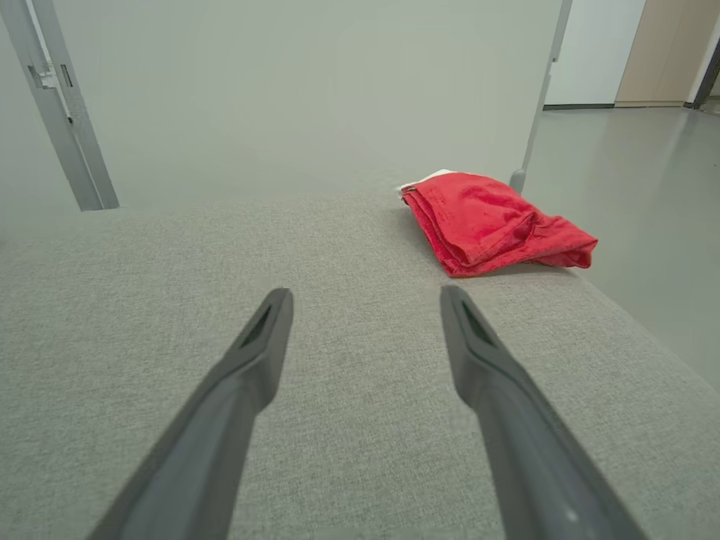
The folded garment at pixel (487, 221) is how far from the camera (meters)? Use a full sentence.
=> From where the picture was taken, the folded garment at pixel (487, 221) is about 0.349 m away.
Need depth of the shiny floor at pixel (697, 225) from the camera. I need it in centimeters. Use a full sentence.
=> From where the picture was taken, the shiny floor at pixel (697, 225) is about 138.0 cm away.
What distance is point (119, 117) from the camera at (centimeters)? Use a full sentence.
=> Point (119, 117) has a depth from the camera of 66.3 cm.
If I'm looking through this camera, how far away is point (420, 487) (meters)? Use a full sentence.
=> The estimated depth of point (420, 487) from the camera is 0.186 m.
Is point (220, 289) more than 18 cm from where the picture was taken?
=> Yes.
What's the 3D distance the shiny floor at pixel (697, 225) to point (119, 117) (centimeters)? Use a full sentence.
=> From the shiny floor at pixel (697, 225) to point (119, 117) it is 186.6 cm.
